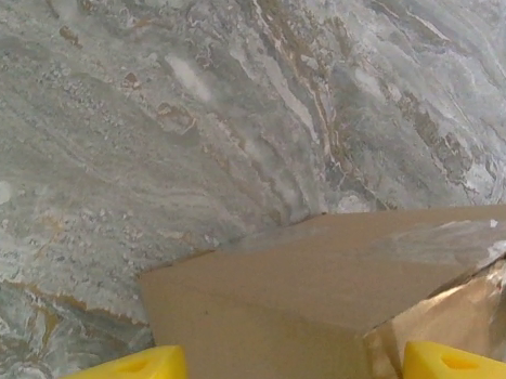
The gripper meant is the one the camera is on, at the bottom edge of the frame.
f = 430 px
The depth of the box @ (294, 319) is 0.107 m.
